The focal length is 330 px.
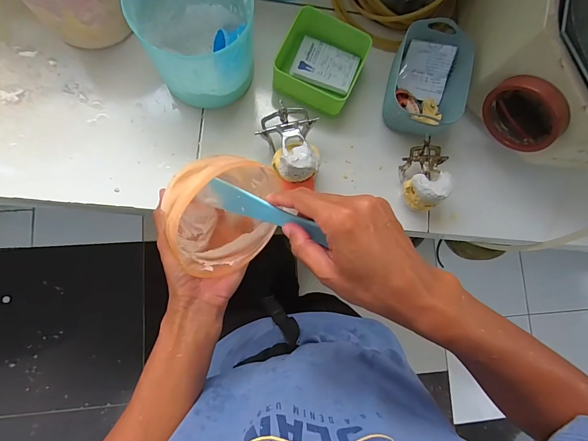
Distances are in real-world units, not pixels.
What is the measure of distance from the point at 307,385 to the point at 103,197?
423mm

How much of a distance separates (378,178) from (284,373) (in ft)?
1.195

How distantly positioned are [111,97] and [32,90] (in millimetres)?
117

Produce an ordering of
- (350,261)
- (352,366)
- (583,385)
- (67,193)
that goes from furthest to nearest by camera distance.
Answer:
(67,193) > (352,366) > (583,385) > (350,261)

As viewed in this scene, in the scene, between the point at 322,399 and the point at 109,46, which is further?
the point at 109,46

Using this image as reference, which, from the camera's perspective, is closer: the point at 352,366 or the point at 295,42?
the point at 352,366

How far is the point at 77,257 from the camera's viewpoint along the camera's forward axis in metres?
1.382

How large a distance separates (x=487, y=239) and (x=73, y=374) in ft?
4.844

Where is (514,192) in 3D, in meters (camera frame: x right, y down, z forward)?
(0.419, -0.054, 0.618)

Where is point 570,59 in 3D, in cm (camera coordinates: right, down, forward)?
(35.3, -20.5, 41.0)

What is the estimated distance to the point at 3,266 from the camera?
4.251 feet

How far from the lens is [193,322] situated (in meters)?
0.334

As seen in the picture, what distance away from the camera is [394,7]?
58.6cm

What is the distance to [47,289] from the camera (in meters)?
1.321

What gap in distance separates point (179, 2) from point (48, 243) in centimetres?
120.7

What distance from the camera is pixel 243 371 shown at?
15.27 inches

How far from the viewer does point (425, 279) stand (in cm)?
24.9

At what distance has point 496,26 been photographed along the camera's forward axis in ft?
1.642

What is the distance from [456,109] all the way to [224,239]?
42.4 centimetres

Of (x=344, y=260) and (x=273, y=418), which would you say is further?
(x=273, y=418)

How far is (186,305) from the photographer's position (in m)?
0.334

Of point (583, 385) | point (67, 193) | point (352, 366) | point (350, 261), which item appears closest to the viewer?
point (350, 261)

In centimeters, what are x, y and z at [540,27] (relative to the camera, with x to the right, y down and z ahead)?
(32.0, -24.9, 41.7)
